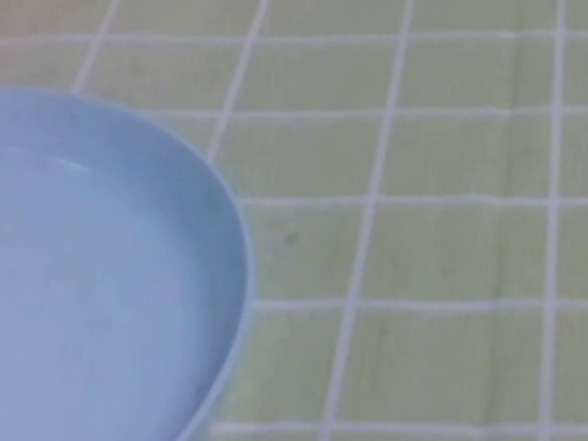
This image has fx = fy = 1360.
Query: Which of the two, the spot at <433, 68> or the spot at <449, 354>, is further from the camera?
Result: the spot at <433, 68>
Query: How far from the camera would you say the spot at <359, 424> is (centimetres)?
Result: 30.6 centimetres
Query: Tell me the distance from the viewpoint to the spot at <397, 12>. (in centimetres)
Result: 44.0 centimetres
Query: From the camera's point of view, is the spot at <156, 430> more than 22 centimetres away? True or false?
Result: true
